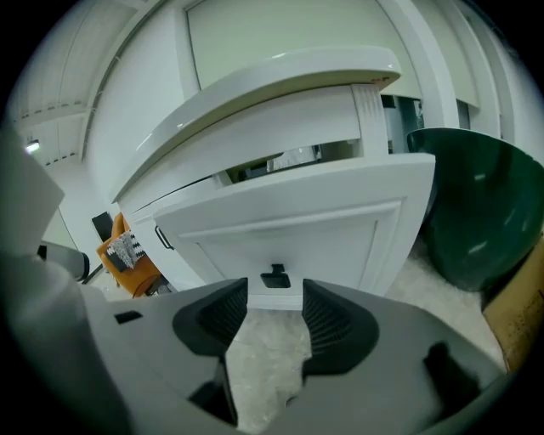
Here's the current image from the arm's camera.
From the camera's point of view, is the small dark handle at (273,276) more than 6 centimetres away? Return a boolean.
true
From the camera's point of view, is the point at (235,104) more than 7 centimetres away? Return a boolean.
true
From the camera's point of view, is the point at (231,302) more than 5.6 centimetres away? Return a boolean.
true
From the camera's point of view, is the point at (178,166) more than 15 centimetres away? Return a boolean.
true
From the camera's point of view, is the point at (156,230) more than 20 centimetres away? Return a boolean.
true
From the camera's point of view, is the point at (227,289) more than 4.3 centimetres away? Return a boolean.
true
Looking at this photo, what's the depth of the point at (290,218), in cm? Write numbers in words.
eleven centimetres
Does the gap between the lens and the point at (240,138) exceed 50 centimetres? Return a boolean.
false
